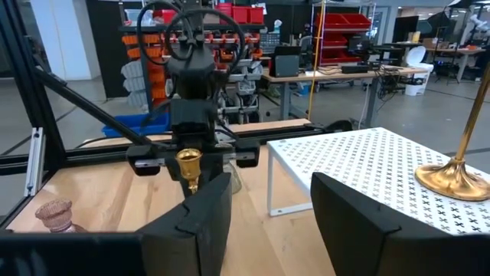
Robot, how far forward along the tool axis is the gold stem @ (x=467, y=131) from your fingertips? 146 millimetres
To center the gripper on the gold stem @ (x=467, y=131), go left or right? right
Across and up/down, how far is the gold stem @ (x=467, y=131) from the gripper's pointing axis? right by 219 millimetres, then down by 27 millimetres
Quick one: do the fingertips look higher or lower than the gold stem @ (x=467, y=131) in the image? lower
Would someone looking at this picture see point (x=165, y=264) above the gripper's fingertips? no
